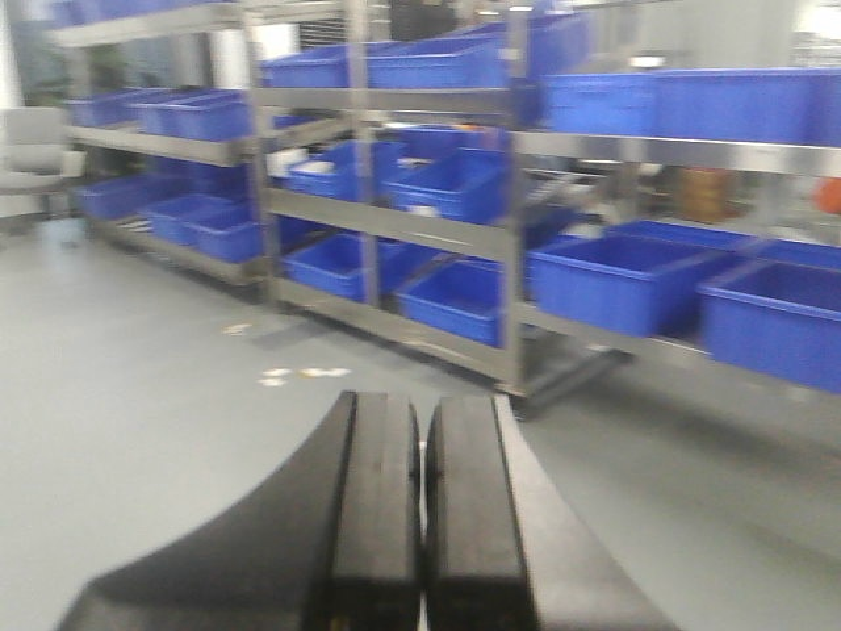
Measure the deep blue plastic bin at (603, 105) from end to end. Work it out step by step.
Physical size: about 28.9 cm
Endpoints: (547, 105), (655, 105)
Apparent size = 655 - 547 = 108 px
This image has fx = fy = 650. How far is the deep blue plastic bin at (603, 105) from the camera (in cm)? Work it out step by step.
Distance = focal length * physical size / apparent size = 650 * 28.9 / 108 = 173.9 cm
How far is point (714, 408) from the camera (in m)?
2.030
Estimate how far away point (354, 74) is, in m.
2.127
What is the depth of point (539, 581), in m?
0.067
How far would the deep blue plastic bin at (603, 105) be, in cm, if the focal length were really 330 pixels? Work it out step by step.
Distance = focal length * physical size / apparent size = 330 * 28.9 / 108 = 88.3 cm
